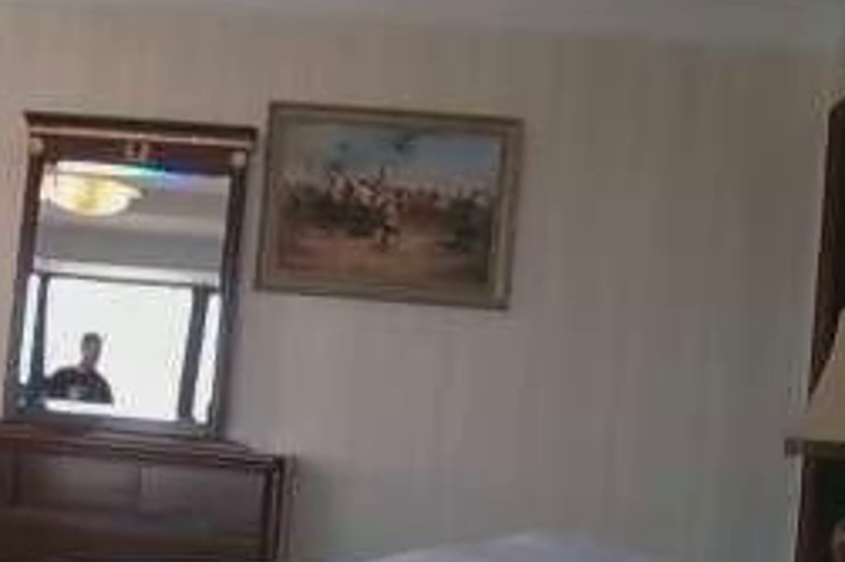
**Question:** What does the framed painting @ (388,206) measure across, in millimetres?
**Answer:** I'd say 784 millimetres.

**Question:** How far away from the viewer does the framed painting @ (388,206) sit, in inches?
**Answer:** Around 165 inches.

